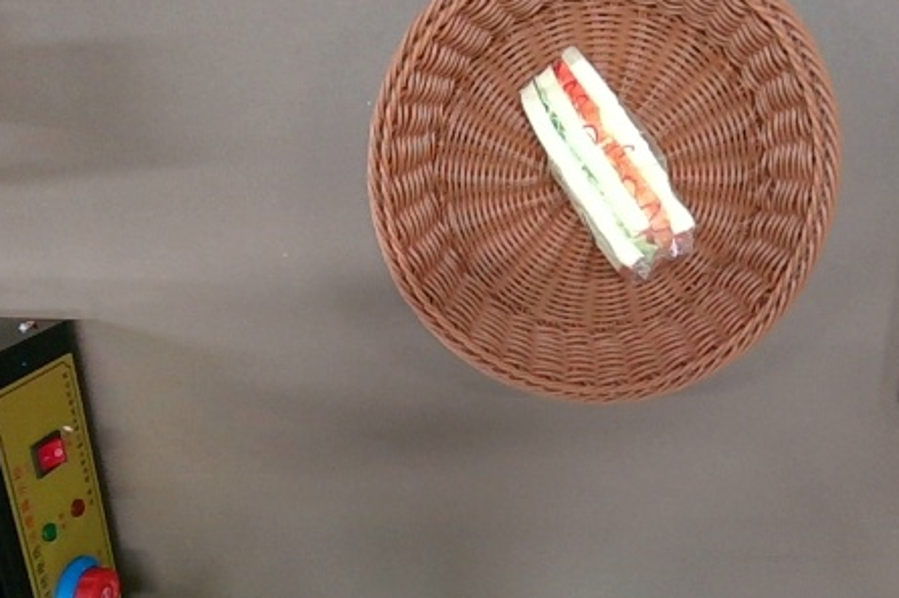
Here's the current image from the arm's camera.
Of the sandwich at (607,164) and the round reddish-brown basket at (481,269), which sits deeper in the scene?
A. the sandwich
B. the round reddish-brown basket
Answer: B
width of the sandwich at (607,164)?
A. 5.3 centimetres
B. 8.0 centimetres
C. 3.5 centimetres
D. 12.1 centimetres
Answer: A
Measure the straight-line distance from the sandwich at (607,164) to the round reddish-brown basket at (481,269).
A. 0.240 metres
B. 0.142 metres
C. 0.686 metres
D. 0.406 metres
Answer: B
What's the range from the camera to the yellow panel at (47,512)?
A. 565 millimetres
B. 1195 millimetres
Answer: A
